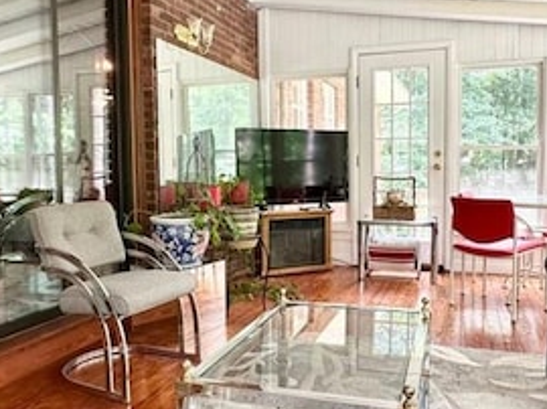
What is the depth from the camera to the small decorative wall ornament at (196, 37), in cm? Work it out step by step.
Edge pixels: (173, 26), (214, 40)
Physical span across the view ≈ 33.1 cm
Span in the image = sqrt((214 - 173)^2 + (40 - 26)^2) = 43 px
Focal length ≈ 560 px
Depth = focal length * physical span / span in the image = 560 * 33.1 / 43 = 431.1 cm
